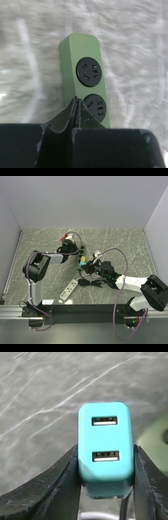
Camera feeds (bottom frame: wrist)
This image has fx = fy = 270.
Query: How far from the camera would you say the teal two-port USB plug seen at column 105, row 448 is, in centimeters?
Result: The depth of the teal two-port USB plug seen at column 105, row 448 is 12.4 cm.
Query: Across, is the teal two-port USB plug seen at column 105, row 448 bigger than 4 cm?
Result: nope
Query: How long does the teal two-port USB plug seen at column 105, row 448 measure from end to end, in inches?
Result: The longest side of the teal two-port USB plug seen at column 105, row 448 is approximately 1.9 in.
